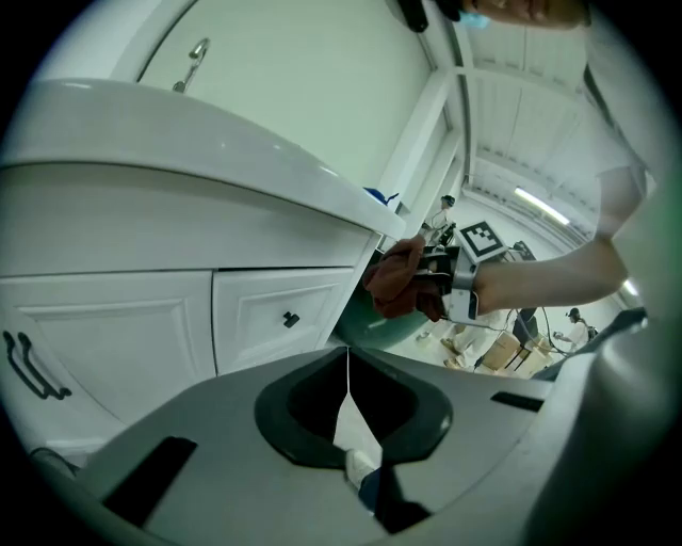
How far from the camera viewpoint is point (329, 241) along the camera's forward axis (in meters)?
0.26

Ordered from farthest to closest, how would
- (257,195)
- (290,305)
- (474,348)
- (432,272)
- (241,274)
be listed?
(474,348) > (290,305) > (432,272) > (241,274) > (257,195)

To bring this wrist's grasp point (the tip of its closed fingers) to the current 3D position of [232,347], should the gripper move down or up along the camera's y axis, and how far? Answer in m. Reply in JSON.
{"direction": "down", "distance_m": 0.070}

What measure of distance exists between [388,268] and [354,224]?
10.3cm

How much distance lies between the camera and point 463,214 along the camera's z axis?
8.752 feet

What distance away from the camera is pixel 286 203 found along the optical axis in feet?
0.56

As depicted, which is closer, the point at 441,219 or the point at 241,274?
the point at 241,274

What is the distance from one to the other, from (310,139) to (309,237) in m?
0.77

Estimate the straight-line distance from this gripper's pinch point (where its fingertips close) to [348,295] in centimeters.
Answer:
31.6

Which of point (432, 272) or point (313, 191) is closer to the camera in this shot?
point (313, 191)

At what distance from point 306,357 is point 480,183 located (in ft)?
12.54

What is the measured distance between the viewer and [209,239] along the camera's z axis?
130 mm

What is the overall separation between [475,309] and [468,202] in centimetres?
363.0

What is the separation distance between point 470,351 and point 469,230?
1.60 meters

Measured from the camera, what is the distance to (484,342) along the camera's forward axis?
111.7 centimetres

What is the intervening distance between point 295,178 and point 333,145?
0.88 m

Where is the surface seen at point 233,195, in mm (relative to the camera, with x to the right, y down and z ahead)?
(-103, -73, 127)

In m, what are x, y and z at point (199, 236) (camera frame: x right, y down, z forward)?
(-0.135, -0.034, 0.121)

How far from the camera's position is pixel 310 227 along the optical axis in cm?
21.7

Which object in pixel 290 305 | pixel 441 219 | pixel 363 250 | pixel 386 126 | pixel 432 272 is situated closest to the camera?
pixel 432 272

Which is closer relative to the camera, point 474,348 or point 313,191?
point 313,191

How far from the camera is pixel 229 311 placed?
0.19m

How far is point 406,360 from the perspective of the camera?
8.2 cm

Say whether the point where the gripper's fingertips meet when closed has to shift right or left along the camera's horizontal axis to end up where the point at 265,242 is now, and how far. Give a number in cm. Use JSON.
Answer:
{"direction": "left", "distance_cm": 10.0}

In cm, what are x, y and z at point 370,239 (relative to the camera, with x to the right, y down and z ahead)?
(6.1, -7.3, 34.7)

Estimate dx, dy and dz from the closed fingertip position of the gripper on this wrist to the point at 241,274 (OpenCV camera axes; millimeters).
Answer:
(-130, -51, 66)

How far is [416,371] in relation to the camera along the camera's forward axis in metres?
0.07
